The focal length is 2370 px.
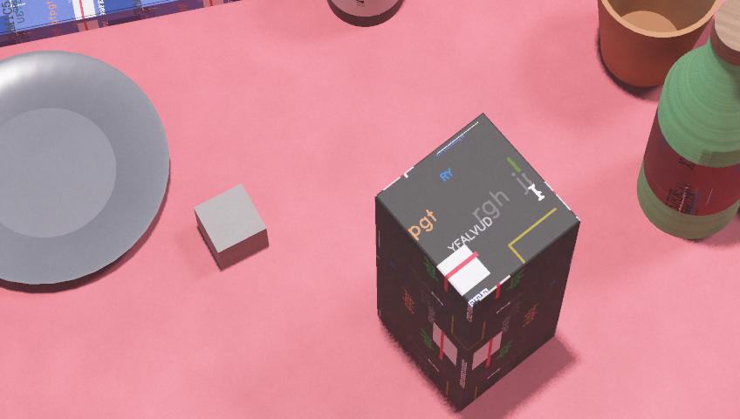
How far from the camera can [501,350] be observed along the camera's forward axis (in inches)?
49.43

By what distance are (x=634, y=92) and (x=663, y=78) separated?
0.79 inches

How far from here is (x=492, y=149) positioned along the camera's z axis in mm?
1154

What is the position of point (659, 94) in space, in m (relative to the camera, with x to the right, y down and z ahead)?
(0.168, -0.067, 1.374)

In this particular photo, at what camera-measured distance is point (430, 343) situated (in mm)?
1261

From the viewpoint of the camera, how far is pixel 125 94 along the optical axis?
1362mm

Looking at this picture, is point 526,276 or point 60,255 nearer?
point 526,276

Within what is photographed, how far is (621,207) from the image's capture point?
1.351 m

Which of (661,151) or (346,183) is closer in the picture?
(661,151)

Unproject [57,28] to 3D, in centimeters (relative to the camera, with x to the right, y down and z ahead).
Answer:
(-18.2, -10.6, 137.9)

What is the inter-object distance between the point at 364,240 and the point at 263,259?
0.192 ft

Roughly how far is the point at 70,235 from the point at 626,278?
31.6 cm

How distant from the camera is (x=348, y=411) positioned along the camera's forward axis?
1.311m

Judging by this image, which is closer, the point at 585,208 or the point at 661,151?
the point at 661,151

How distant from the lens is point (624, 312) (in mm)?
1329

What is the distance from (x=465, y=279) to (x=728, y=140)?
0.171 meters

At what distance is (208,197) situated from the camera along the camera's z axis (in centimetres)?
135.5
